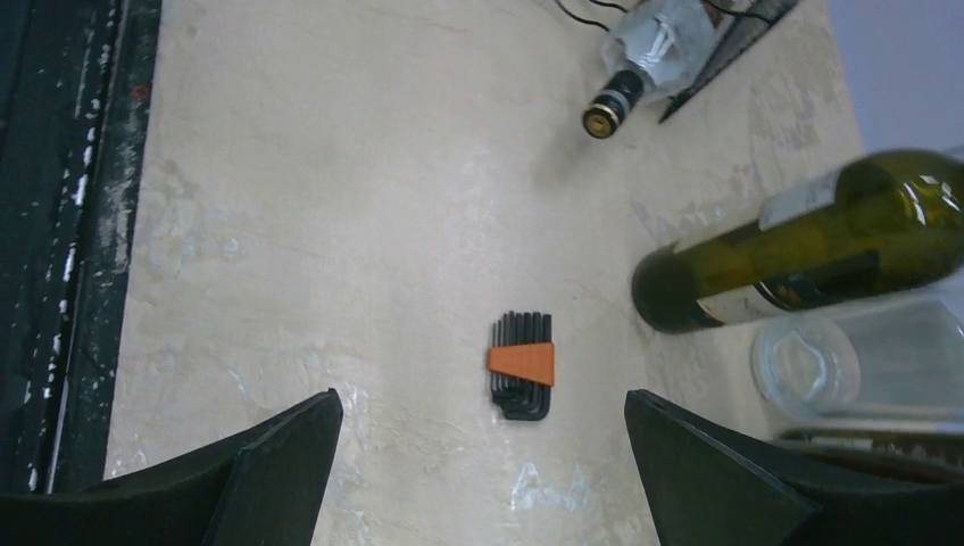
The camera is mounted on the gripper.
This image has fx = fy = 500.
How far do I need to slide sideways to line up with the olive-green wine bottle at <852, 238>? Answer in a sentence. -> The horizontal offset in the image from the tool tip to the olive-green wine bottle at <852, 238> is 18.5 cm to the right.
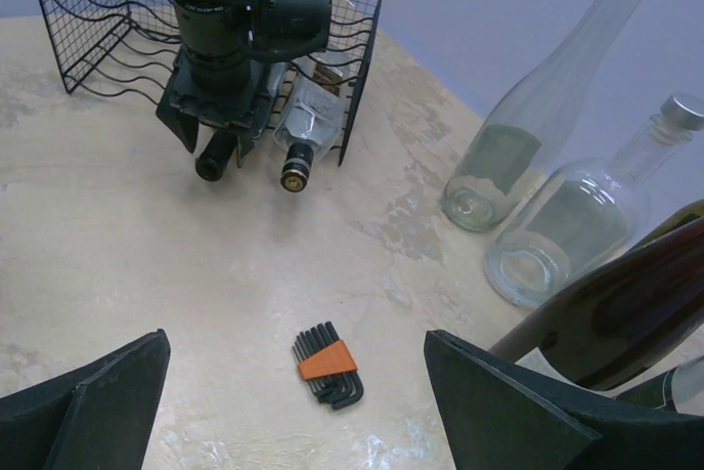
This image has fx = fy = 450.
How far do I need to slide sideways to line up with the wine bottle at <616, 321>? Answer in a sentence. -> The horizontal offset in the image from the tool tip to the wine bottle at <616, 321> is 20.8 cm to the right.
